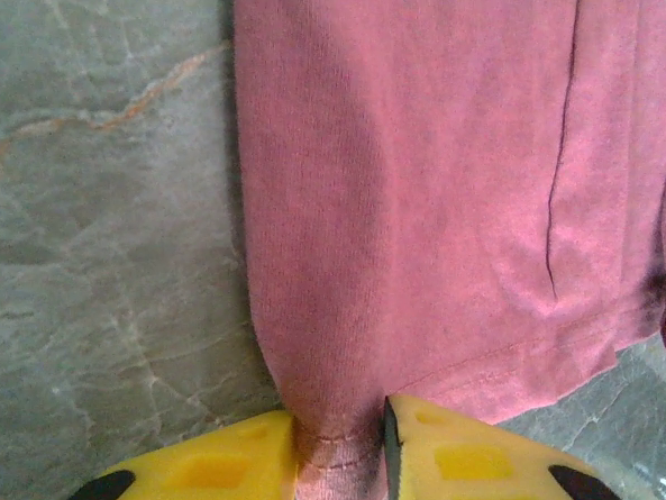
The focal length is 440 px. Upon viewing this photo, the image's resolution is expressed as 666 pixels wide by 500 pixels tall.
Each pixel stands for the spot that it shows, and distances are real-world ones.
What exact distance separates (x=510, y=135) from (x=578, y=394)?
11.1 cm

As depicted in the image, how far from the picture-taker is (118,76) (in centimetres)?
6.6

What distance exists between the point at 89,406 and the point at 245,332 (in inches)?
1.15

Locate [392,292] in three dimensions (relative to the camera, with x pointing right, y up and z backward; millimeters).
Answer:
(13, -9, -94)

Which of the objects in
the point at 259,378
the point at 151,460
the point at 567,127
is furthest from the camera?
the point at 567,127

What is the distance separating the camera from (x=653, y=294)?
0.163 metres

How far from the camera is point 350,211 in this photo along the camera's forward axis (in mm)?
78

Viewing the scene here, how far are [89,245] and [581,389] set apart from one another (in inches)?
6.71

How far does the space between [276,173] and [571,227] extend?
92 mm

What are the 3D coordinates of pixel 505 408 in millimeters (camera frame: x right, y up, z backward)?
(48, -44, -121)

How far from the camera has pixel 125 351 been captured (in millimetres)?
76

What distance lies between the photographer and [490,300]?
115mm

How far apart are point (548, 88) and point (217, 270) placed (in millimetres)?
92

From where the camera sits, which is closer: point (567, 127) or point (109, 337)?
point (109, 337)

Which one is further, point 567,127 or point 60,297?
point 567,127

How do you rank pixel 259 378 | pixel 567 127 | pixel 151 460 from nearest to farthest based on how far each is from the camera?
pixel 151 460
pixel 259 378
pixel 567 127

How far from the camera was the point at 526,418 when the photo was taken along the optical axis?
5.84 inches

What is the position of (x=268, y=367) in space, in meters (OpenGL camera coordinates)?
(-0.013, -0.023, -0.086)

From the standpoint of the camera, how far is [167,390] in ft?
0.268

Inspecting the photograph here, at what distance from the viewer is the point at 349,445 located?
86 millimetres

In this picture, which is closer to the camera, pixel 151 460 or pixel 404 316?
pixel 151 460

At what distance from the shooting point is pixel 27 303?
2.63 inches

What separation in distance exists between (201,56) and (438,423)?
0.242ft
